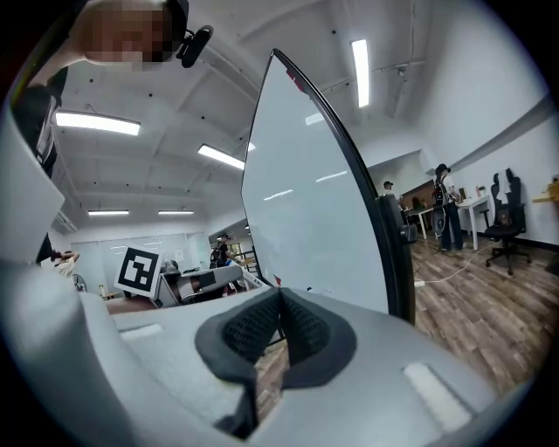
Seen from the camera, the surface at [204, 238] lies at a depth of 556 cm.
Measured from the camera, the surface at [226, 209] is 487 cm away.
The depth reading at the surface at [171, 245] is 445 cm.
